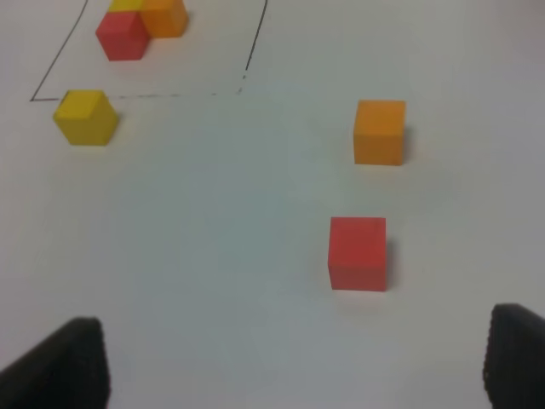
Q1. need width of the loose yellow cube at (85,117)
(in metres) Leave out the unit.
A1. 0.061

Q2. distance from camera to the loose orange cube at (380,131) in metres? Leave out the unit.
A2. 0.429

